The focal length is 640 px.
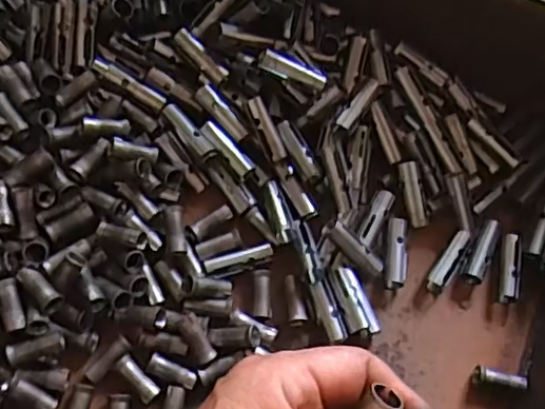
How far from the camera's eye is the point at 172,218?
33.2cm

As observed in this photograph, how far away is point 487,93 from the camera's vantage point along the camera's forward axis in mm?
395

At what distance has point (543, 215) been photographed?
0.357 m

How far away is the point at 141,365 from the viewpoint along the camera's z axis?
12.21 inches

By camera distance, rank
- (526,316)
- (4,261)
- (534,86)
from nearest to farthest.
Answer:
(4,261)
(526,316)
(534,86)

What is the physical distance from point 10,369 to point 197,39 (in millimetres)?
196

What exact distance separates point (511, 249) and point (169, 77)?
212 millimetres

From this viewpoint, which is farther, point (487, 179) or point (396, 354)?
point (487, 179)

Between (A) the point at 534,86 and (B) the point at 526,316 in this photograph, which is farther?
(A) the point at 534,86

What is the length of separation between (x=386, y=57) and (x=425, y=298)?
0.139m

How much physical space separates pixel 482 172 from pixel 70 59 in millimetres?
242

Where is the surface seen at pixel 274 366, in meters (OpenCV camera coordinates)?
(0.001, 0.055, 0.218)

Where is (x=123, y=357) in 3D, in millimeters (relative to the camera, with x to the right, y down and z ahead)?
(-72, 75, 311)

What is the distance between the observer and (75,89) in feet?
1.133

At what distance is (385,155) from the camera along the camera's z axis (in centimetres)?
36.4

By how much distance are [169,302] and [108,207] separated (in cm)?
5.8

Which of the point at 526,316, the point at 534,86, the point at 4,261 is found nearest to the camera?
the point at 4,261

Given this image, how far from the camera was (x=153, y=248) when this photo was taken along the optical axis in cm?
32.8

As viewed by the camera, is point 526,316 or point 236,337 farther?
point 526,316

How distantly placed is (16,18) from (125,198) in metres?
0.115

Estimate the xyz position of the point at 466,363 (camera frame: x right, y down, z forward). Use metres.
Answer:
(0.100, 0.082, 0.331)

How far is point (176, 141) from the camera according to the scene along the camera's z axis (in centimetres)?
34.8

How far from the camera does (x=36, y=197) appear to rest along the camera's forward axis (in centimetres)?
31.7
